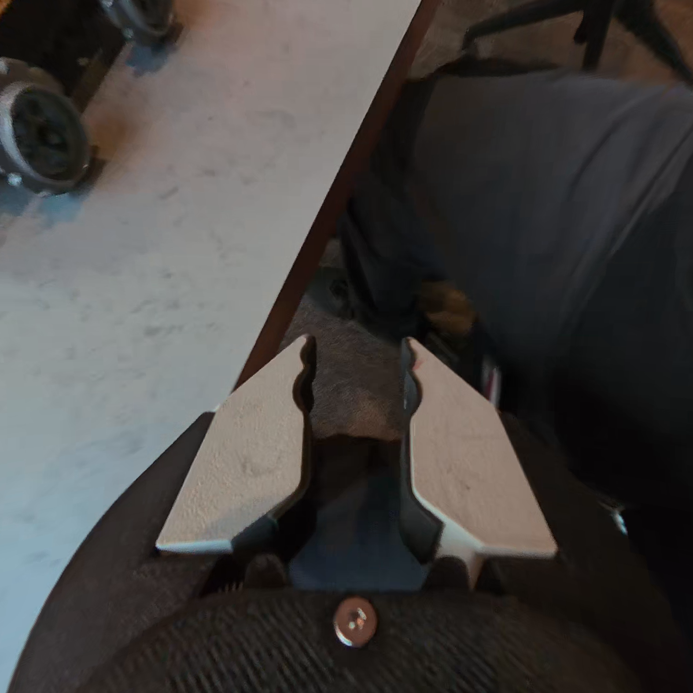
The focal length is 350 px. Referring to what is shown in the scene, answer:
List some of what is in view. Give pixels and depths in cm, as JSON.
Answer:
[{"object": "wheeled toy", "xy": [28, 134], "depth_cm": 13.2}]

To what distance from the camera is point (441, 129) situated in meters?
0.298

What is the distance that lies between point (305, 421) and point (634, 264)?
19.3 cm

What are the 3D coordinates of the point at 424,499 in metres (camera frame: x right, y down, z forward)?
(0.016, 0.031, 0.068)

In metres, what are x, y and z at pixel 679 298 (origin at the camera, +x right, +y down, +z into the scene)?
(0.146, -0.020, 0.152)

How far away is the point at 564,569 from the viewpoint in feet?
0.182

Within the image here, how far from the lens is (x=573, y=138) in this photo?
0.817ft

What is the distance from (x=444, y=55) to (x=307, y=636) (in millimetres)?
1401

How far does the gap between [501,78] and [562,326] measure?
0.710ft

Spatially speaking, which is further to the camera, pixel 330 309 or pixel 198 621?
pixel 330 309

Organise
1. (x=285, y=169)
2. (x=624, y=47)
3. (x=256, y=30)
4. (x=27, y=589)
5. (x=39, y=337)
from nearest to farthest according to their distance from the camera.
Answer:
(x=27, y=589) < (x=39, y=337) < (x=285, y=169) < (x=256, y=30) < (x=624, y=47)

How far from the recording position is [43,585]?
0.371 ft

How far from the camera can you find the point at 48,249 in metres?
0.148

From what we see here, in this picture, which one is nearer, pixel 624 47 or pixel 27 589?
pixel 27 589

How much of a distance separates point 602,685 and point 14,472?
168 millimetres

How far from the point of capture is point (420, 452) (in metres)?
0.079

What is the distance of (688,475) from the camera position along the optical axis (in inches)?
5.41

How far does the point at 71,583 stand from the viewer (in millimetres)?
56
